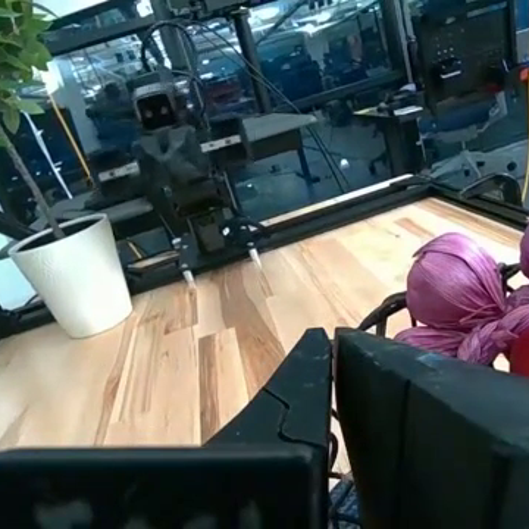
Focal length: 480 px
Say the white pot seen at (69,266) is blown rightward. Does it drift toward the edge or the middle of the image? the middle
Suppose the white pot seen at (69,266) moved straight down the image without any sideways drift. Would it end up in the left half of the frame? yes
